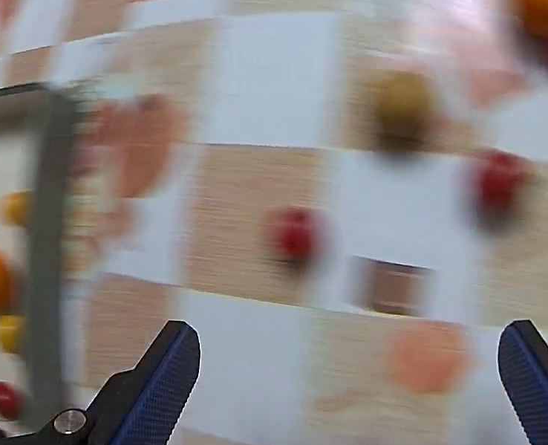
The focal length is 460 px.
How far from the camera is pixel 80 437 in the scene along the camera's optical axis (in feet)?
0.24

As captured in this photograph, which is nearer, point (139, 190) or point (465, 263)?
point (465, 263)

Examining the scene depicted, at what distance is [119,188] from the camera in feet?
0.74

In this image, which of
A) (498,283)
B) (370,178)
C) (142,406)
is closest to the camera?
(142,406)

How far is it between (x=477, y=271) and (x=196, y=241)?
12.0 centimetres

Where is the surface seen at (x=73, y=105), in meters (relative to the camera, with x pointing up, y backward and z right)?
(0.063, -0.232, -0.114)

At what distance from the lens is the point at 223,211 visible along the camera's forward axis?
20.1cm

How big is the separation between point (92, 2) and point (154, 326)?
0.20 meters

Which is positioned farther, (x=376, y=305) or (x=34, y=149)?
(x=34, y=149)

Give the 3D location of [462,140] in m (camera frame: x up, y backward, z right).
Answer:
(0.033, -0.167, 0.073)

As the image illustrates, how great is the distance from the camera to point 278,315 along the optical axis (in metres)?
0.19

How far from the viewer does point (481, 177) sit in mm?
146

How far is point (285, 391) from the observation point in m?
0.18

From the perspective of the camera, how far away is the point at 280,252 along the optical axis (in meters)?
0.19

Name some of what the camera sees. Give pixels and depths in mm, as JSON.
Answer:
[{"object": "tomato", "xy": [297, 234], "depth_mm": 172}]

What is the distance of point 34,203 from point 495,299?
0.22 meters

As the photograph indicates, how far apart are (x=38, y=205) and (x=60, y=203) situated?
1.7 cm

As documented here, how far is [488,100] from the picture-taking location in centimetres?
16.4
